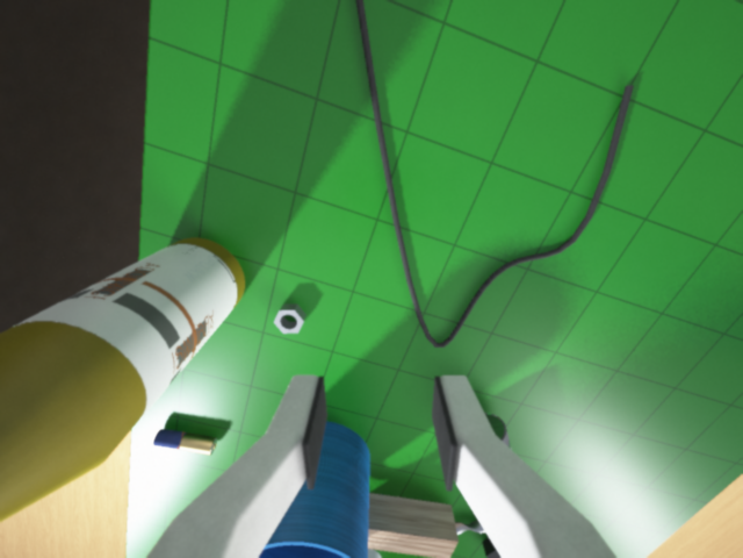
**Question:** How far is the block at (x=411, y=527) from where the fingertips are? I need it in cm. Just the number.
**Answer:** 27.2

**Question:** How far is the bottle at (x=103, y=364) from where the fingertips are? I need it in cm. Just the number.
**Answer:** 10.2

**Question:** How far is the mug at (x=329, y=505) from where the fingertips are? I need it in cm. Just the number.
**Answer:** 16.3

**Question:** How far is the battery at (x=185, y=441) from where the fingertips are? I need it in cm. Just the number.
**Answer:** 25.9

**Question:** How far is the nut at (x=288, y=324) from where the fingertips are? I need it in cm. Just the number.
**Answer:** 14.5

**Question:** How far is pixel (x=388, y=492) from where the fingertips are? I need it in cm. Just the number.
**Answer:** 27.3

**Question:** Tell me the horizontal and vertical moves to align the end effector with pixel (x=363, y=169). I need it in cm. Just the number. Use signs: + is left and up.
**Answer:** 1.0, 6.9

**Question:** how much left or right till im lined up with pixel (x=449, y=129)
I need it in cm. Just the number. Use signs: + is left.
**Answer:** -4.2

